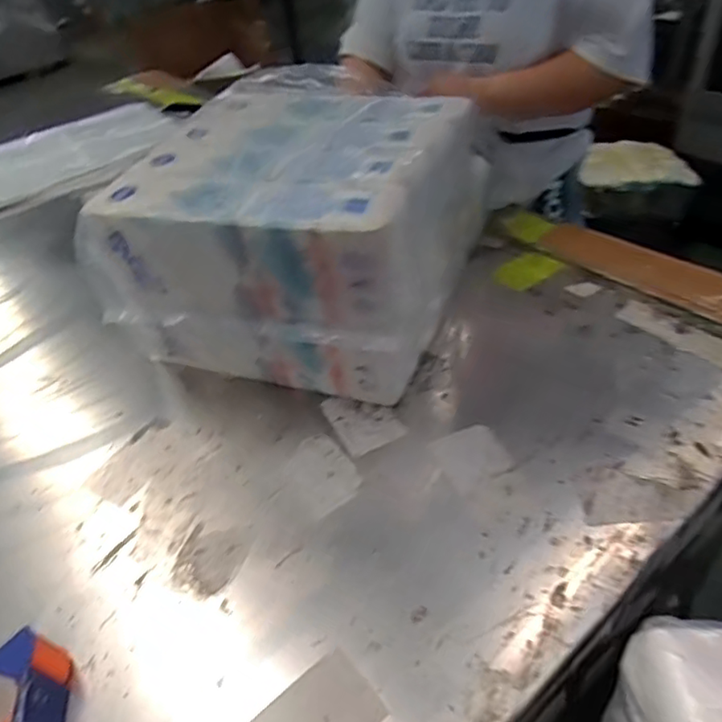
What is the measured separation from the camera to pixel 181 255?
26.04 inches

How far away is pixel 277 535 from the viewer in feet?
2.046

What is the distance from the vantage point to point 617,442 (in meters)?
0.647

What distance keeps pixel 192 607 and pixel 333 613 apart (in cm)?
14.3

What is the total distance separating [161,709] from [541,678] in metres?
0.331

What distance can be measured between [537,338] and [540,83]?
0.393 m

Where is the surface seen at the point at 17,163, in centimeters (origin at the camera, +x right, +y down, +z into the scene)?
(-83.3, -47.8, 140.4)

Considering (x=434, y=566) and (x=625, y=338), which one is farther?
(x=625, y=338)

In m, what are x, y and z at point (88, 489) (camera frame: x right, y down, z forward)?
(-0.324, 0.153, 0.690)

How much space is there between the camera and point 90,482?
699 mm

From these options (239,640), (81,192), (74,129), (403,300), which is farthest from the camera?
(74,129)

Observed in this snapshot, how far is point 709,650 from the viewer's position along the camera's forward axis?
1.141 feet

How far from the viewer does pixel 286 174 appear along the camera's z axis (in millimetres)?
663

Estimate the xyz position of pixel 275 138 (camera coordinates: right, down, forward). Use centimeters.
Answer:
(-10.9, -28.2, 73.5)

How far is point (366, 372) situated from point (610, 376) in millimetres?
307

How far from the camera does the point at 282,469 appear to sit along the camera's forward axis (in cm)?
68.8

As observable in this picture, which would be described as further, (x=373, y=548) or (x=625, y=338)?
(x=625, y=338)

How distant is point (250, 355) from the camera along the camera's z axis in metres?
0.756

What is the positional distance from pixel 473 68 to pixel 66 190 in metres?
0.925

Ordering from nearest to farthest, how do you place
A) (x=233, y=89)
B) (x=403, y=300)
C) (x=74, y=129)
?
(x=403, y=300)
(x=233, y=89)
(x=74, y=129)

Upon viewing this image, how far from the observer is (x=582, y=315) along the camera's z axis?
0.812 m

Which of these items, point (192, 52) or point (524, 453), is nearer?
point (524, 453)

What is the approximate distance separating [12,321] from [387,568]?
67.3cm
